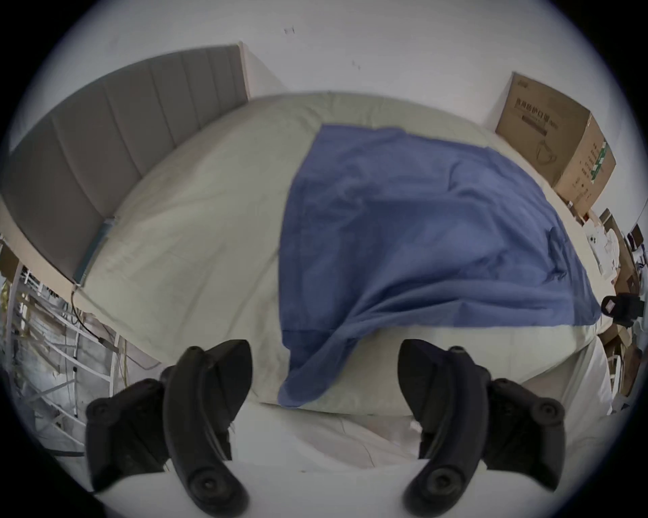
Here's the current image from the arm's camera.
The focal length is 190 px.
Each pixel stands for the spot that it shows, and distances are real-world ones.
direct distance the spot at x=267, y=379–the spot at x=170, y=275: 5.9 inches
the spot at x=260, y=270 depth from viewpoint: 6.6 inches
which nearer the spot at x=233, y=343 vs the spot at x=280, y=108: the spot at x=233, y=343
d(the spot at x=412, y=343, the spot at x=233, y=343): 3.8 inches
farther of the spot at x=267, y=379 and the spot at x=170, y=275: the spot at x=170, y=275
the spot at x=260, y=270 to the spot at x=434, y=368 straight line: 5.9 inches
